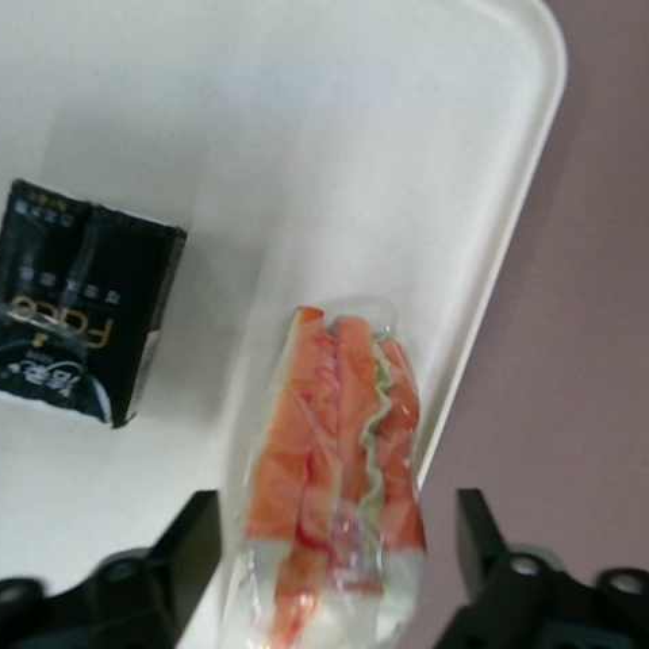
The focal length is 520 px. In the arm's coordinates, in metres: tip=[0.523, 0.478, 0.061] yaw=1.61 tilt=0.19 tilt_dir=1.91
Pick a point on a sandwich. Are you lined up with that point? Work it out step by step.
Sandwich: pixel (340, 473)
Going straight down, the gripper lands at: (342, 504)
Error right in the picture: about 0.000 m
Error up in the picture: about 0.008 m
Picture right, in the arm's axes = (cos(yaw), sin(yaw)) = (cos(1.61), sin(1.61)) = (-0.039, 0.999)
Picture up, in the arm's axes = (-sin(yaw), cos(yaw)) = (-0.999, -0.039)
Move = error right * picture right + error up * picture up = 0.000 * (-0.039, 0.999) + 0.008 * (-0.999, -0.039) = (-0.008, 0.000) m
Target = tip + move = (0.523, 0.478) + (-0.008, 0.000) = (0.515, 0.478) m
Distance to move = sqrt((-0.008)^2 + 0.000^2) = 0.008 m
Lined up (within 0.02 m)? 0.008 < 0.02, so yes
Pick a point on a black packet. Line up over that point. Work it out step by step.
Black packet: pixel (69, 304)
Going straight down, the gripper lands at: (342, 504)
Error right in the picture: about -0.084 m
Error up in the picture: about 0.061 m
Picture right, in the arm's axes = (cos(yaw), sin(yaw)) = (cos(1.61), sin(1.61)) = (-0.039, 0.999)
Picture up, in the arm's axes = (-sin(yaw), cos(yaw)) = (-0.999, -0.039)
Move = error right * picture right + error up * picture up = -0.084 * (-0.039, 0.999) + 0.061 * (-0.999, -0.039) = (-0.058, -0.086) m
Target = tip + move = (0.523, 0.478) + (-0.058, -0.086) = (0.465, 0.392) m
Distance to move = sqrt((-0.058)^2 + (-0.086)^2) = 0.104 m
Lined up before moving (within 0.02 m)? 0.104 >= 0.02, so no
